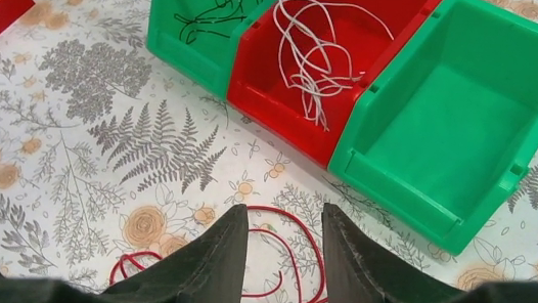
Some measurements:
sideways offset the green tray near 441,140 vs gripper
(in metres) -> right: 0.138 metres
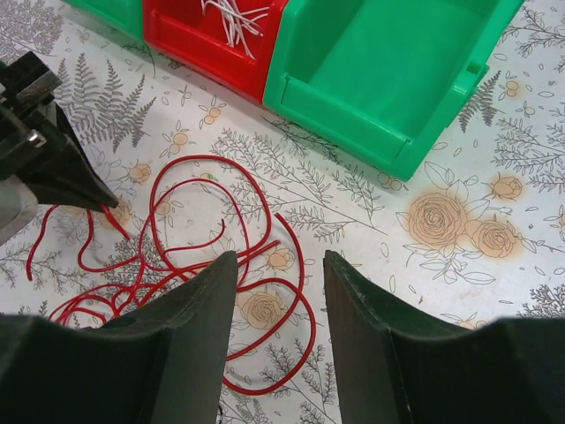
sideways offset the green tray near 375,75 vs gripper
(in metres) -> right: 0.076 metres
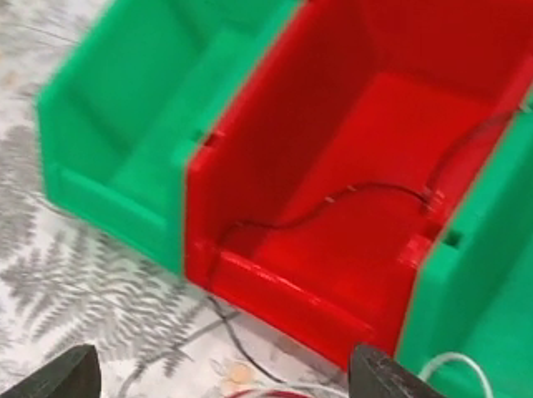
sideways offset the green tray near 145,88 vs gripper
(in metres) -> left: 0.052 metres
